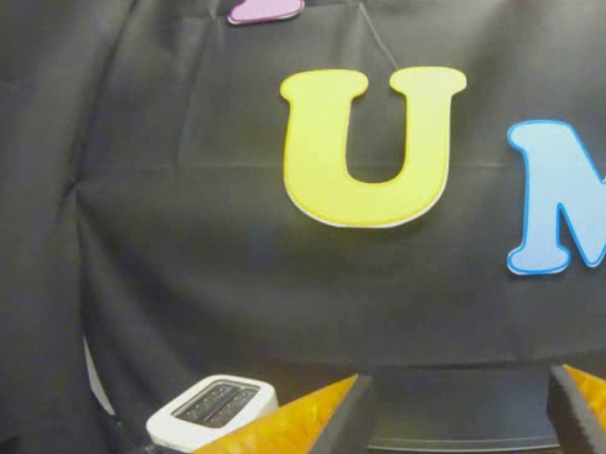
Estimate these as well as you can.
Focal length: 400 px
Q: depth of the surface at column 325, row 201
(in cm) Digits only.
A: 72.2
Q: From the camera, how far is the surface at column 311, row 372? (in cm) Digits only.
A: 75.0
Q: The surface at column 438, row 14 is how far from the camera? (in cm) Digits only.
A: 68.6
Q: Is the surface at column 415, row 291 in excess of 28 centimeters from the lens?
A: Yep
